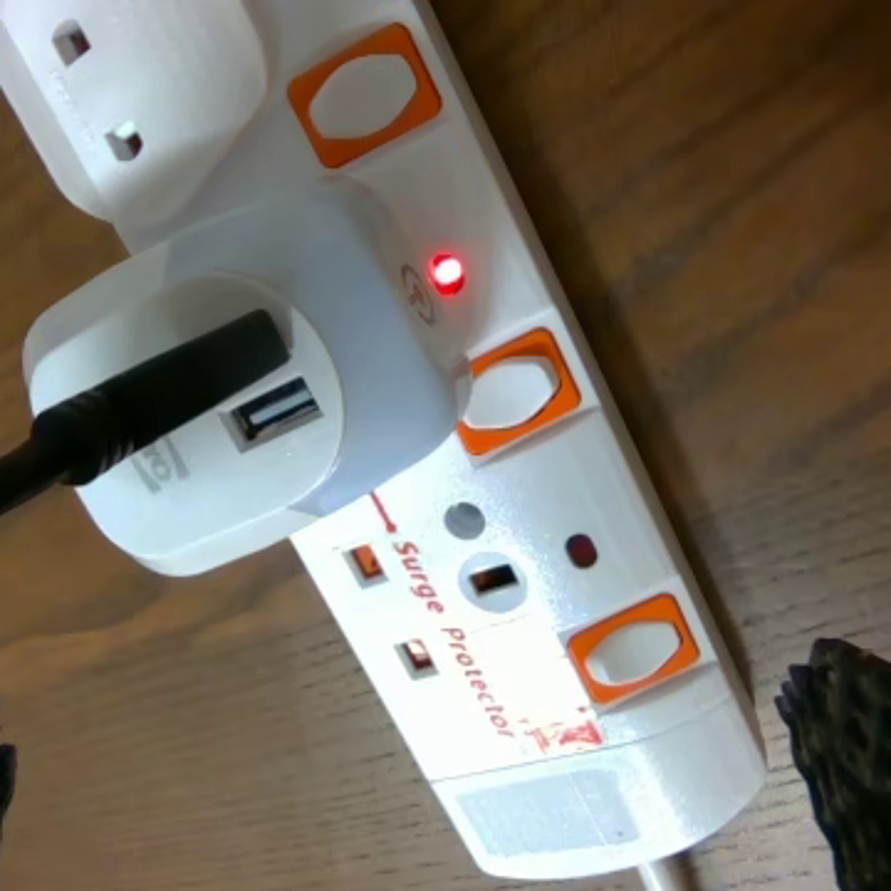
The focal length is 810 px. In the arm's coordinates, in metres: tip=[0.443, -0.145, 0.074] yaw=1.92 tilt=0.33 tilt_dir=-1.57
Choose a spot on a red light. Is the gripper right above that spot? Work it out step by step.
Red light: pixel (444, 268)
Going straight down, the gripper lands at: (462, 534)
Error right in the image ≈ -0.005 m
Error up in the image ≈ 0.049 m
Image right, in the arm's axes = (cos(yaw), sin(yaw)) = (cos(1.92), sin(1.92)) = (-0.342, 0.940)
Image up, in the arm's axes = (-sin(yaw), cos(yaw)) = (-0.940, -0.342)
Move = error right × image right + error up × image up = -0.005 × (-0.342, 0.940) + 0.049 × (-0.940, -0.342) = (-0.044, -0.021) m
Goal = tip + move = (0.443, -0.145) + (-0.044, -0.021) = (0.399, -0.166) m
Distance to move = √((-0.044)² + (-0.021)²) = 0.049 m
Lined up (within 0.02 m)? 0.049 ≥ 0.02, so no
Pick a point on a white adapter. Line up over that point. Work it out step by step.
White adapter: pixel (186, 516)
Going straight down, the gripper lands at: (462, 534)
Error right in the image ≈ -0.038 m
Error up in the image ≈ 0.012 m
Image right, in the arm's axes = (cos(yaw), sin(yaw)) = (cos(1.92), sin(1.92)) = (-0.342, 0.940)
Image up, in the arm's axes = (-sin(yaw), cos(yaw)) = (-0.940, -0.342)
Move = error right × image right + error up × image up = -0.038 × (-0.342, 0.940) + 0.012 × (-0.940, -0.342) = (0.002, -0.040) m
Goal = tip + move = (0.443, -0.145) + (0.002, -0.040) = (0.445, -0.185) m
Distance to move = √(0.002² + (-0.040)²) = 0.040 m
Lined up already (within 0.02 m)? 0.040 ≥ 0.02, so no
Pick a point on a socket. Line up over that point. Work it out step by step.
Socket: pixel (570, 644)
Going straight down, the gripper lands at: (462, 534)
Error right in the image ≈ 0.021 m
Error up in the image ≈ -0.019 m
Image right, in the arm's axes = (cos(yaw), sin(yaw)) = (cos(1.92), sin(1.92)) = (-0.342, 0.940)
Image up, in the arm's axes = (-sin(yaw), cos(yaw)) = (-0.940, -0.342)
Move = error right × image right + error up × image up = 0.021 × (-0.342, 0.940) + (-0.019) × (-0.940, -0.342) = (0.011, 0.026) m
Goal = tip + move = (0.443, -0.145) + (0.011, 0.026) = (0.454, -0.119) m
Distance to move = √(0.011² + 0.026²) = 0.028 m
Lined up already (within 0.02 m)? 0.028 ≥ 0.02, so no
